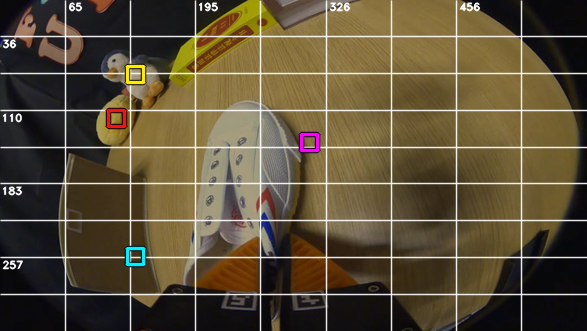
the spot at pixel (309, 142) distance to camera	20 centimeters
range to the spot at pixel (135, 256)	23 centimeters
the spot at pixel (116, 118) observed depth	43 centimeters
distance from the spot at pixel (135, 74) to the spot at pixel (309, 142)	52 centimeters
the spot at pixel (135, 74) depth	38 centimeters
